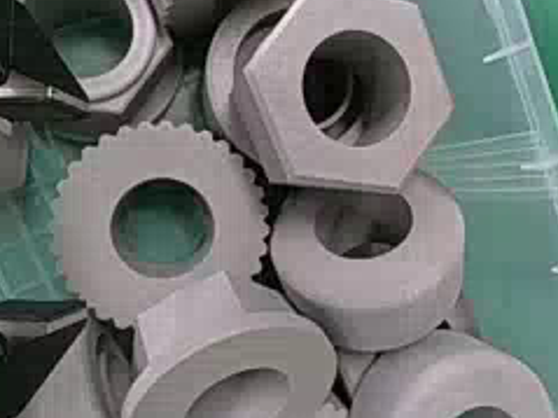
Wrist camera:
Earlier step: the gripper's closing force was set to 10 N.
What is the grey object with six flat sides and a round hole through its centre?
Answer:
A hexagonal nut
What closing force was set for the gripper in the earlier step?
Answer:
10 N
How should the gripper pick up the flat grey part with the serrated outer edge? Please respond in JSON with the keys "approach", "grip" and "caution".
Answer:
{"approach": "from above, aligned with the central hole", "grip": "insert the closed fingertips into the hole and open them gently against its inner wall, if they fit", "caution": "avoid disturbing the part that overlaps its lower edge"}
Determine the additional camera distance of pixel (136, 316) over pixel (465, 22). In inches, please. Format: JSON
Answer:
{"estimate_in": 1.5}
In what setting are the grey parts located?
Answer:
The grey parts are piled together in a translucent plastic container over a green surface.
